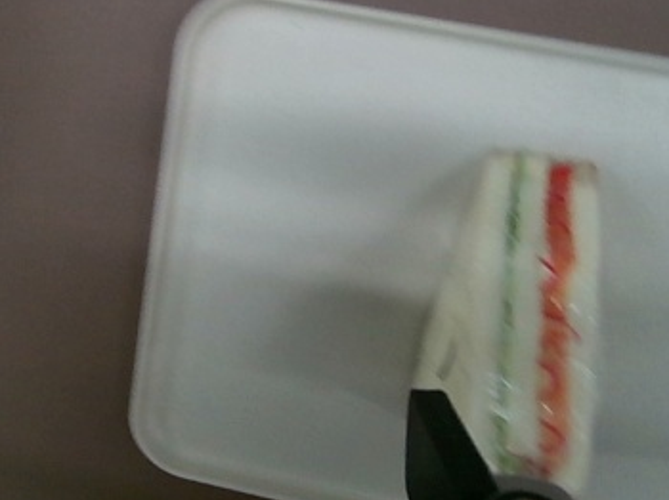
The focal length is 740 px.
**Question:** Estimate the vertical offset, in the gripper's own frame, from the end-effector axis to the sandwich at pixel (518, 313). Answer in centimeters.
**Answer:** down by 3.2

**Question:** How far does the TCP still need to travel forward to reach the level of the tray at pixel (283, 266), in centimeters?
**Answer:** 21.1

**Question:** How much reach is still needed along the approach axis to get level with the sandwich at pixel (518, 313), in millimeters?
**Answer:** 133

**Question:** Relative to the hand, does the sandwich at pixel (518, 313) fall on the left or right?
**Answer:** right

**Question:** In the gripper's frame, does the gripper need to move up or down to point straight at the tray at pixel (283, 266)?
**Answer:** down

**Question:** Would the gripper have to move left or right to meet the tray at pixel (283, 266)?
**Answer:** right

